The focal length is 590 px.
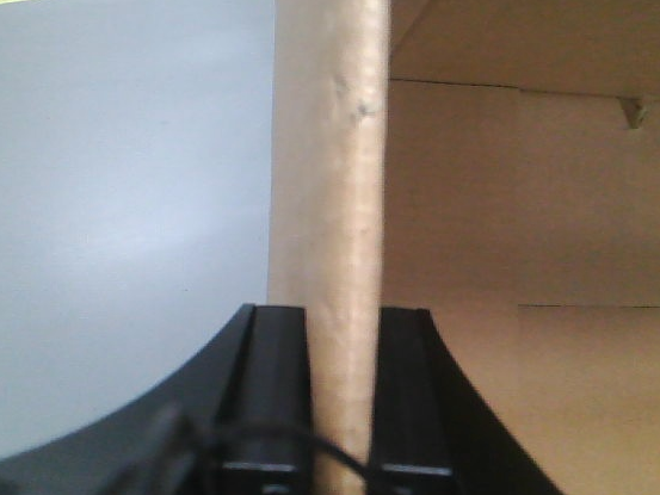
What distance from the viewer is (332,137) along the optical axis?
95 mm

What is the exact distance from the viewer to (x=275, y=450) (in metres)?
0.08

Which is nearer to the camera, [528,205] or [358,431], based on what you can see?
[358,431]

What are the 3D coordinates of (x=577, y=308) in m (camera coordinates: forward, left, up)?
(0.357, -0.147, -0.036)

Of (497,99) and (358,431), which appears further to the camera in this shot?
(497,99)

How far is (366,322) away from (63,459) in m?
0.04

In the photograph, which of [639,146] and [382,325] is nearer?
[382,325]

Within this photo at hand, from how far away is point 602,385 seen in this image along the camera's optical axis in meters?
0.35

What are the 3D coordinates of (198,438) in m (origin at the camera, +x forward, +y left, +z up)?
(0.075, 0.016, -0.024)

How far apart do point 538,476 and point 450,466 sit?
0.01 m

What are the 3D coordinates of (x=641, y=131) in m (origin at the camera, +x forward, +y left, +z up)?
(0.379, -0.199, 0.074)

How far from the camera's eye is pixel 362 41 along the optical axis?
89 mm

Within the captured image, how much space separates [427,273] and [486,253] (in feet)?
0.12

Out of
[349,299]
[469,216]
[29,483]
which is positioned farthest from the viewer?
[469,216]

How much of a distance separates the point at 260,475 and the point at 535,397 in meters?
0.30

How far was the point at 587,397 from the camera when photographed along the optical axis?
1.142ft

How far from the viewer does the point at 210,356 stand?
95 millimetres

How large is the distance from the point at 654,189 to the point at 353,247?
13.80 inches

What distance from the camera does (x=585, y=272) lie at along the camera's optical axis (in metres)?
0.36

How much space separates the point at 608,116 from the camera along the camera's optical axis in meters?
0.38

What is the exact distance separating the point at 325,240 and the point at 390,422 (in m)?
0.03

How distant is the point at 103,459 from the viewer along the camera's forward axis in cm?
6.8

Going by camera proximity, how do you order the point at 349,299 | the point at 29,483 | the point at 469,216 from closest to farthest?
the point at 29,483
the point at 349,299
the point at 469,216
